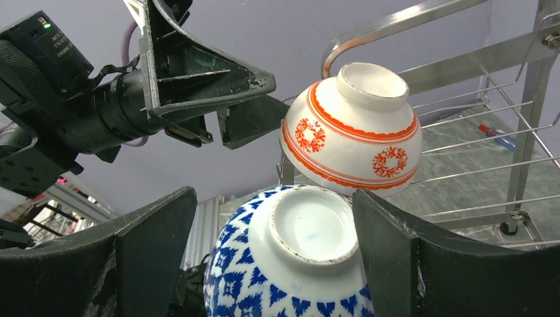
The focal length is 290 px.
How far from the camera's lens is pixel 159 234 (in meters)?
0.11

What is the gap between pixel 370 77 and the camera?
197mm

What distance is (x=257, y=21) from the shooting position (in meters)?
0.51

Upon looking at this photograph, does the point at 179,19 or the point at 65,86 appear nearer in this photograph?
the point at 65,86

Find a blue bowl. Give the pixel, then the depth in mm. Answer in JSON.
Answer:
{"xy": [290, 264], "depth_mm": 132}

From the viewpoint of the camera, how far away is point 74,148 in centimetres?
26.3

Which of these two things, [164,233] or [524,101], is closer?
[164,233]

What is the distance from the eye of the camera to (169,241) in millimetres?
115

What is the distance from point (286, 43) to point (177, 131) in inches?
15.17

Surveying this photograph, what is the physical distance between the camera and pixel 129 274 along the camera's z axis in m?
0.09

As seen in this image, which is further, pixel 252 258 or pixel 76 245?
pixel 252 258

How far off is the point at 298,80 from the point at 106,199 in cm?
60.7

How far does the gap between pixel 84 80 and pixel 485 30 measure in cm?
69.7

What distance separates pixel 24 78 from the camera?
0.21 meters

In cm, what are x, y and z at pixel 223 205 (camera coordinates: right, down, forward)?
(-16.9, 13.3, 78.7)

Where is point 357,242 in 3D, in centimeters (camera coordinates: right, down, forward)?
(3.5, 4.1, 13.8)

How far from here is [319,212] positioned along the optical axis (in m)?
0.15

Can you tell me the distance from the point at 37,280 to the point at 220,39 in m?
0.54
